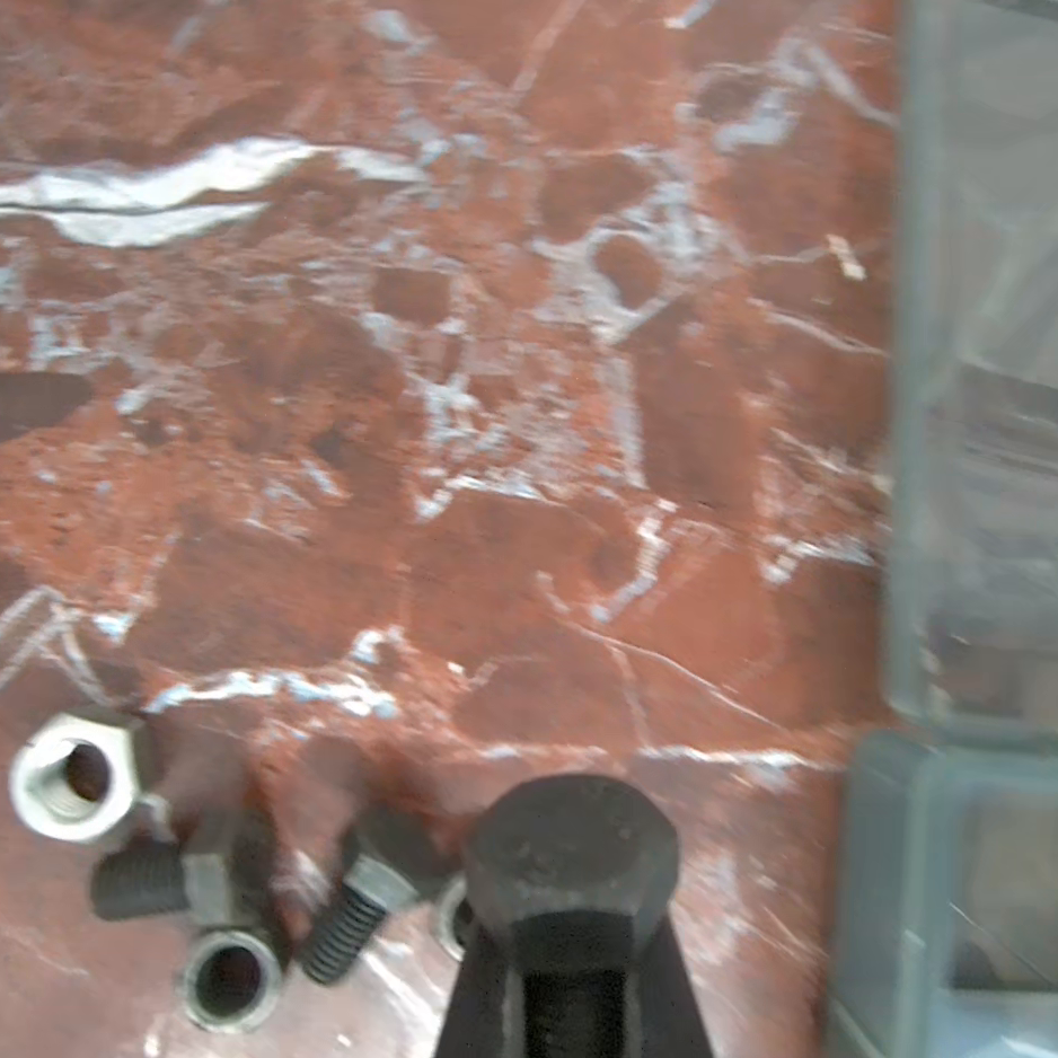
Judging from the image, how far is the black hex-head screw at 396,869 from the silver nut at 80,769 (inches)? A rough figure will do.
About 3 inches
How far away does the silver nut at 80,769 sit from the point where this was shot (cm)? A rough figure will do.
About 17 centimetres
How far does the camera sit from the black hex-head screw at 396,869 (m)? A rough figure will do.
About 0.16 metres
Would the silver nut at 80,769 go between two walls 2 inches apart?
Yes
